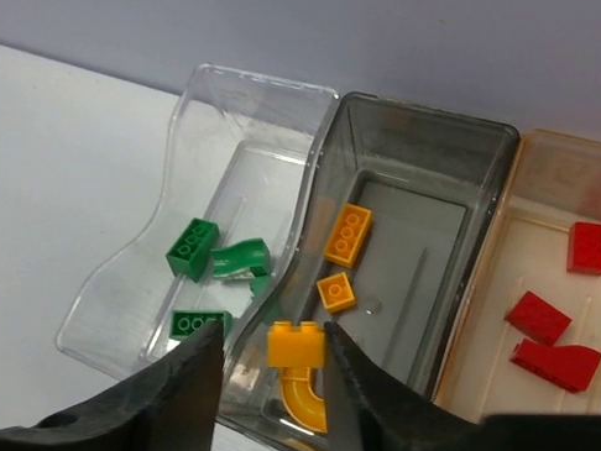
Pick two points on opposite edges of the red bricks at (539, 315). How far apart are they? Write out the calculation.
Physical span ≈ 1.8 cm
Opposite edges: (526, 336), (548, 304)
Span in pixels = √((548 - 526)² + (336 - 304)²) = 39 px
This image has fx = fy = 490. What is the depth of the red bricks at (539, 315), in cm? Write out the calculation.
Depth = focal length × physical span / span in pixels = 490 × 1.8 / 39 = 22.6 cm
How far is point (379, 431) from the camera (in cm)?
7.0
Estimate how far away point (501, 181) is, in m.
0.203
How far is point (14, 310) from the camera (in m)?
0.305
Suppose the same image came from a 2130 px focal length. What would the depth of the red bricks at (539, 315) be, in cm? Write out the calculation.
Depth = focal length × physical span / span in pixels = 2130 × 1.8 / 39 = 98.3 cm
